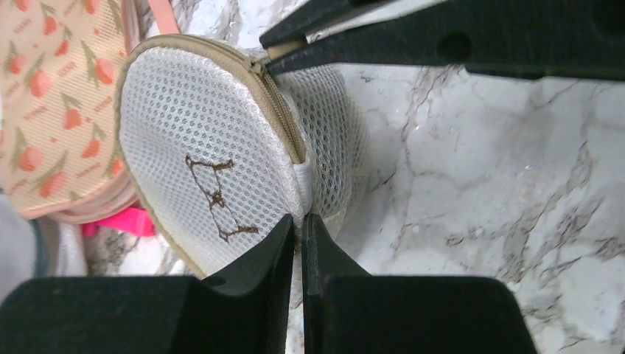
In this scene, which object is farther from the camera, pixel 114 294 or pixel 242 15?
pixel 242 15

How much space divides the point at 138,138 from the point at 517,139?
0.259m

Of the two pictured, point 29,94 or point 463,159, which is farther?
point 29,94

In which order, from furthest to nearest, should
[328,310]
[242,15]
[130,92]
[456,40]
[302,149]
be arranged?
[242,15] > [130,92] > [302,149] > [456,40] > [328,310]

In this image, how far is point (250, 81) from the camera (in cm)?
13.0

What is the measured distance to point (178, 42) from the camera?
143 mm

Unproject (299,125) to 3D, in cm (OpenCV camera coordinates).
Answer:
(-0.7, -2.4, 13.6)

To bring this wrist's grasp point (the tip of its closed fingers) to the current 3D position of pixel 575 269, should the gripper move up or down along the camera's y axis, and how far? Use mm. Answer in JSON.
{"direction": "down", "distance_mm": 43}

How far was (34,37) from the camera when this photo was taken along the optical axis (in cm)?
34.6

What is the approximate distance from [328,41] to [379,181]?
17.2cm

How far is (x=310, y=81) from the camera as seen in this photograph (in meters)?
0.155

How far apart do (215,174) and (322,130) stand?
0.058 meters

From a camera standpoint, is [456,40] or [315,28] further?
[315,28]

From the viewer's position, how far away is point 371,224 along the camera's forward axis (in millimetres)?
260

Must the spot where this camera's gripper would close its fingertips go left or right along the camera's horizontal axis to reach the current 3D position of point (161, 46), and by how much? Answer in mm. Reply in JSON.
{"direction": "left", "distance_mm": 65}

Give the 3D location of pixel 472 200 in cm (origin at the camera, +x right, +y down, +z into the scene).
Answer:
(11.9, 1.5, 24.2)

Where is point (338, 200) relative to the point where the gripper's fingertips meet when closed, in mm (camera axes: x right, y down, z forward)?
(19, -9, 12)

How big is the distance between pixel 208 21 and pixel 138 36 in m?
0.077

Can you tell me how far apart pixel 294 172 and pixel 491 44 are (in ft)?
0.277

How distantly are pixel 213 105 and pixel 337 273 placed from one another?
9.9 cm

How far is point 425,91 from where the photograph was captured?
0.848ft

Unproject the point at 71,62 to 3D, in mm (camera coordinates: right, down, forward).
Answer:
(-251, -122, 325)

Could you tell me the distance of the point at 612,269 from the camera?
215 millimetres

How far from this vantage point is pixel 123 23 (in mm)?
322

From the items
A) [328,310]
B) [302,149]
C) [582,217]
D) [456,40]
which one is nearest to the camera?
[328,310]

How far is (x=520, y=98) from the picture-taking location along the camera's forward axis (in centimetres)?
23.9

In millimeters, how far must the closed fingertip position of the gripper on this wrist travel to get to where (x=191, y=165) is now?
66
